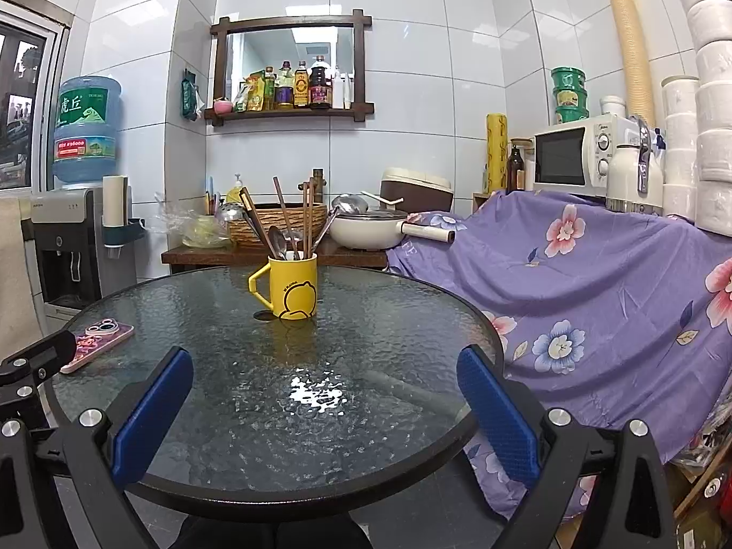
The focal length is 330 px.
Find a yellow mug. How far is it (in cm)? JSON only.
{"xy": [293, 281], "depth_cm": 54.7}
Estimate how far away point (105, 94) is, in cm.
88.3
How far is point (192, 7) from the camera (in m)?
1.083
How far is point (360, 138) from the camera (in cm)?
144.9
